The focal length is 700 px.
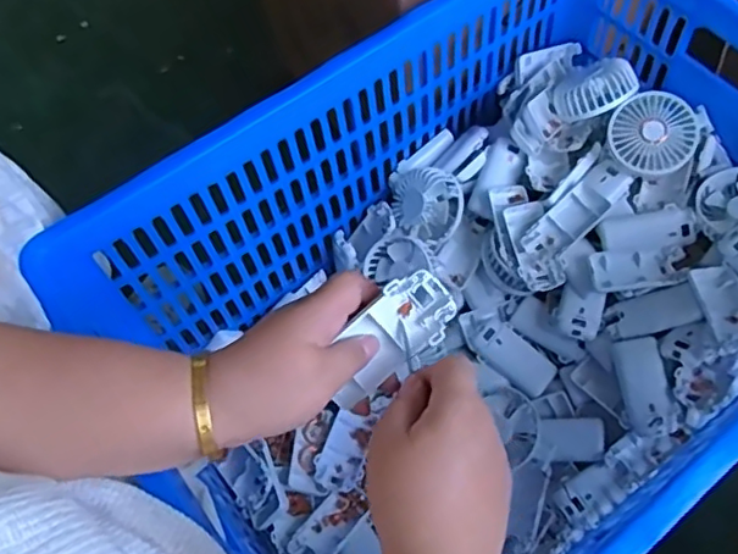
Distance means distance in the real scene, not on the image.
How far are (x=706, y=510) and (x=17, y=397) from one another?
2.400 ft

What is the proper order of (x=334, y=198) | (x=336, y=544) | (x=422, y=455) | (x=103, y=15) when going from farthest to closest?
(x=103, y=15)
(x=334, y=198)
(x=336, y=544)
(x=422, y=455)

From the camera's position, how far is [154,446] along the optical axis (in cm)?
37.3

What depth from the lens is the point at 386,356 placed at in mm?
429

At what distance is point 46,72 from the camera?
1200 millimetres

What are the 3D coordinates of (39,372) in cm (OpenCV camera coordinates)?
(-17.0, 4.9, 36.8)

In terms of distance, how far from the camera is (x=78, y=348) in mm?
385

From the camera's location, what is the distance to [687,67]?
0.689 meters

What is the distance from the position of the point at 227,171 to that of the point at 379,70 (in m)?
0.174

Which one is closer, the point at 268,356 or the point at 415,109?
the point at 268,356

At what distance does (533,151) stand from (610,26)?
0.530 feet

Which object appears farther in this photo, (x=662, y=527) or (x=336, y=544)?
(x=336, y=544)

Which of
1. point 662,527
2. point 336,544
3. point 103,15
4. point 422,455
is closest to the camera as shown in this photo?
point 422,455

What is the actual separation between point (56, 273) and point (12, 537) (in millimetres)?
351

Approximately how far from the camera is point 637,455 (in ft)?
2.143

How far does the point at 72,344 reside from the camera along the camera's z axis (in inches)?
15.18

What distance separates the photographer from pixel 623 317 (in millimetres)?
680

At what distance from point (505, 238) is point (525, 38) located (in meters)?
0.231

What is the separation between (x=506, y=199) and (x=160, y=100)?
25.88 inches

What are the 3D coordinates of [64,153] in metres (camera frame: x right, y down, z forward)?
(-0.489, -0.199, 1.141)

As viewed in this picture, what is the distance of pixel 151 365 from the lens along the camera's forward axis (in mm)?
383

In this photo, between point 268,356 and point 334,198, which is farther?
point 334,198

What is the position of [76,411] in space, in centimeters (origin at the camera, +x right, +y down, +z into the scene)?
(-14.9, 6.9, 36.2)
